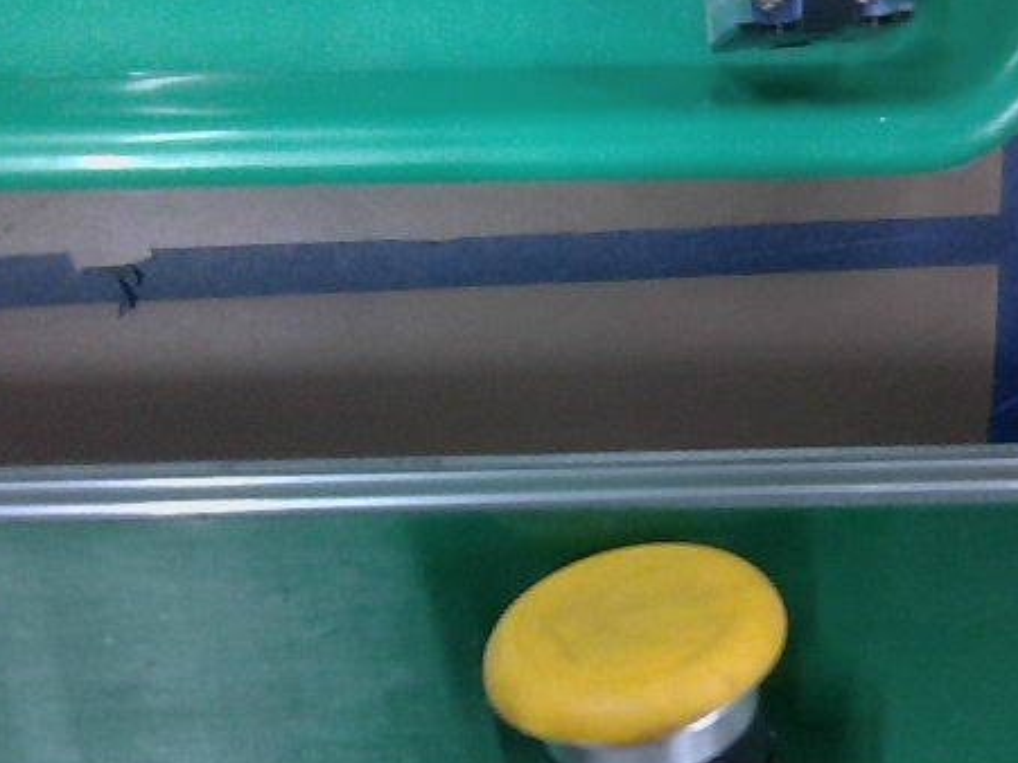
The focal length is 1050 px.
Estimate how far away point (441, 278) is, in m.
0.210
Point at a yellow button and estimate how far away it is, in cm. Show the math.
Location: (633, 642)
Opposite edges: (498, 710), (764, 577)
Apparent span = √((764 - 498)² + (710 - 577)²) = 297 px
Real span ≈ 4.1 cm
Depth = focal length · real span / apparent span = 1050 · 4.1 / 297 = 14.5 cm
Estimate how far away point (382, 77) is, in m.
0.197
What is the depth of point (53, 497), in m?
0.152
